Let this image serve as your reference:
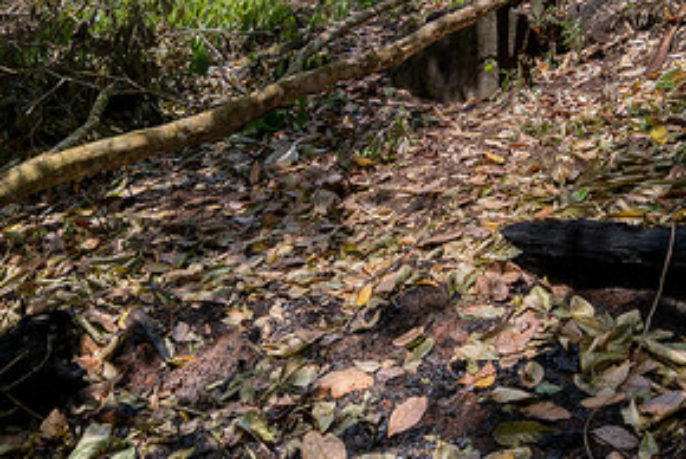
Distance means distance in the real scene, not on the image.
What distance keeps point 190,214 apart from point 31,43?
6.91 ft

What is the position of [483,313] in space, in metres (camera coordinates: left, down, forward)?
(-0.47, 0.28, 2.15)

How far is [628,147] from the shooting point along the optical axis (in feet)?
9.66

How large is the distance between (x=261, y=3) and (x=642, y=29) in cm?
338

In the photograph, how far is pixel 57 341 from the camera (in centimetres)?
251

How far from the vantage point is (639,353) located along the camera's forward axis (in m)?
1.75

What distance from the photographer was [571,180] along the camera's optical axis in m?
2.82

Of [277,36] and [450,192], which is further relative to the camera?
[277,36]

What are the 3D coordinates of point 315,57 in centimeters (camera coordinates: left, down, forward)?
(19, -133, 516)

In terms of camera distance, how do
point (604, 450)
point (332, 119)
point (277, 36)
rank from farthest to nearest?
1. point (277, 36)
2. point (332, 119)
3. point (604, 450)

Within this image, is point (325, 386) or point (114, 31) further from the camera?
point (114, 31)

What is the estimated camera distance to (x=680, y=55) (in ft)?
12.6

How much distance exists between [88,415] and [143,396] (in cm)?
18

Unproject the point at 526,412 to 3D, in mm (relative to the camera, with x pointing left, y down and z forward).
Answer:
(-488, 483, 1696)

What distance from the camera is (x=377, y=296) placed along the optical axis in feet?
8.25

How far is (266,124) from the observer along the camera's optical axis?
461 cm

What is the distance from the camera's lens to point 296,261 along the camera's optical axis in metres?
3.05

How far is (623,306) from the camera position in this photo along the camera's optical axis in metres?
1.93

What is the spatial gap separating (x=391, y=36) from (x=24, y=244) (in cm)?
333

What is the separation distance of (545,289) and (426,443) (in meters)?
0.70

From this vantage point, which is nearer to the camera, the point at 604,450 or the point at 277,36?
the point at 604,450

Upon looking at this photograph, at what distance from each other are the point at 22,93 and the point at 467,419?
14.0 ft

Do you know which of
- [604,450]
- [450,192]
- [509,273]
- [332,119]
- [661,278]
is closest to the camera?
[604,450]
